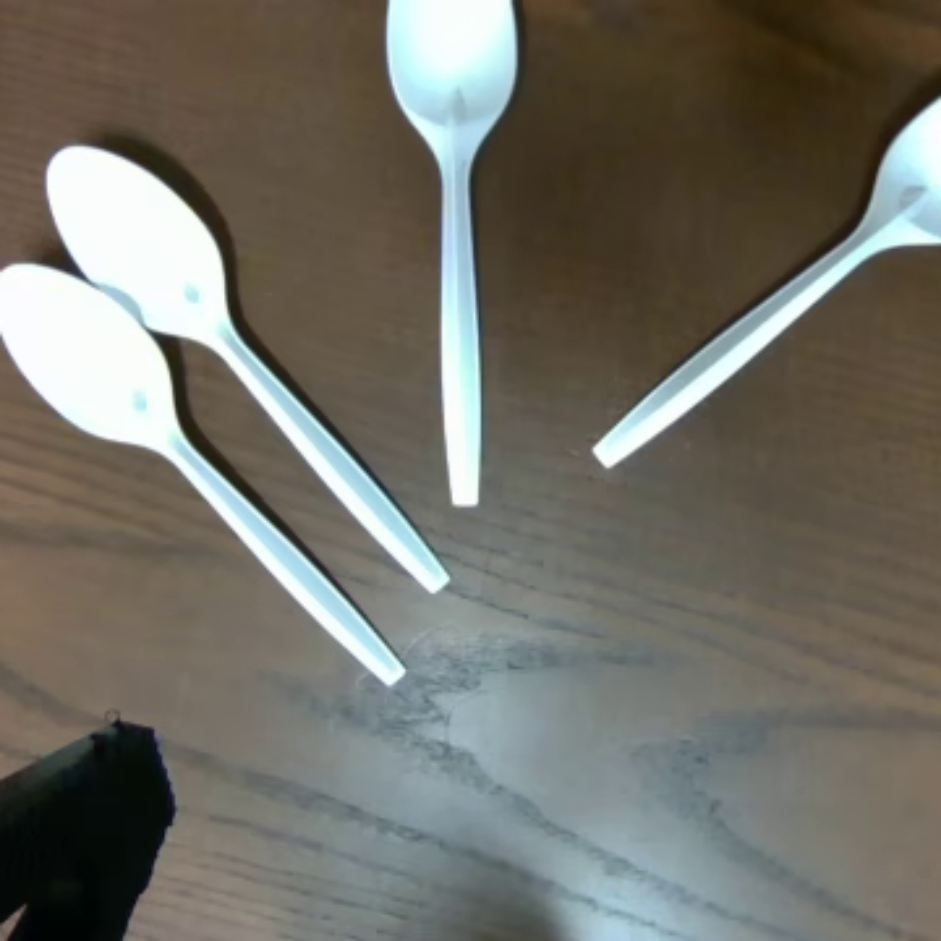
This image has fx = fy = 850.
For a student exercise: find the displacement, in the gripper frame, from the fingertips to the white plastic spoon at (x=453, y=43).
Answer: 2.8 centimetres to the left / 7.6 centimetres up / 20.0 centimetres forward.
